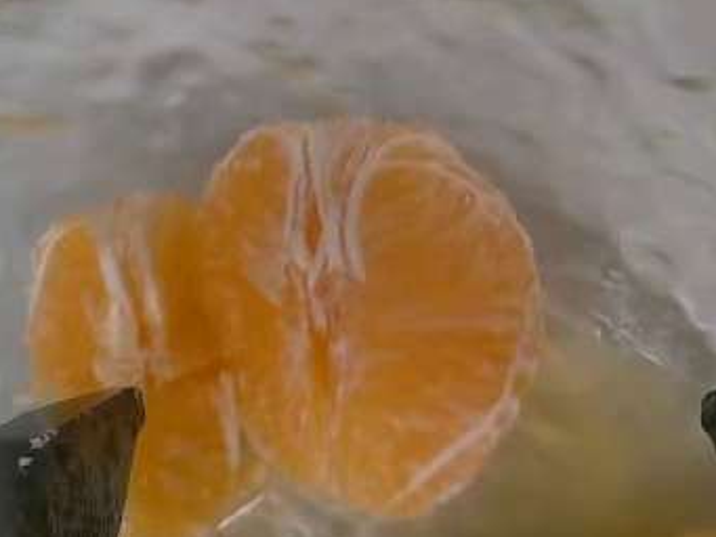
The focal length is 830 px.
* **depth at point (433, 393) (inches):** 4.7
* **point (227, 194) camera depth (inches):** 5.0
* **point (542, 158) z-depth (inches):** 5.7
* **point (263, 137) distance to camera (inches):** 5.0
